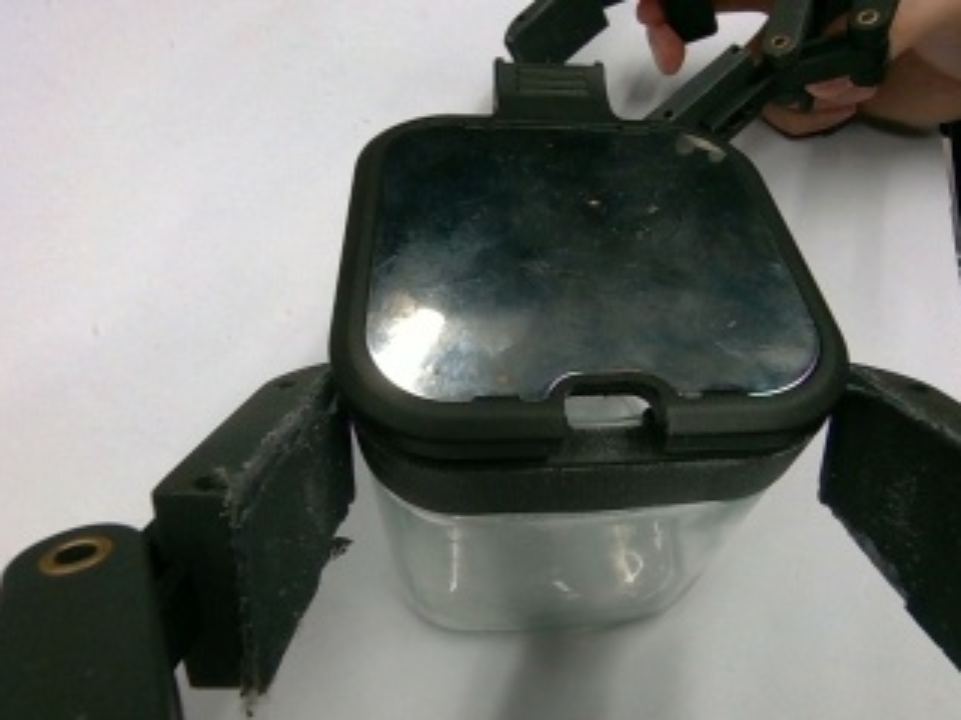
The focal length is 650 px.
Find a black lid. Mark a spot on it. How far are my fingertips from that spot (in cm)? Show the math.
Where the fingertips would meet: pixel (590, 397), depth ~ 11.2 cm
Black lid: pixel (572, 262), depth ~ 8.5 cm
Forward = object depth - fingertip depth = 8.5 - 11.2 = -2.7 cm
Right of the fingertips ~ -0.5 cm
Down from the fingertips ~ -1.9 cm
Total distance = sqrt(forward**2 + right**2 + down**2) = sqrt((-2.7)**2 + (-0.5)**2 + (-1.9)**2) = 3.3 cm
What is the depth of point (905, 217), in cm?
25.4
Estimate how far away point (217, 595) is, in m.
0.066
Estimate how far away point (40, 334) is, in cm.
19.3
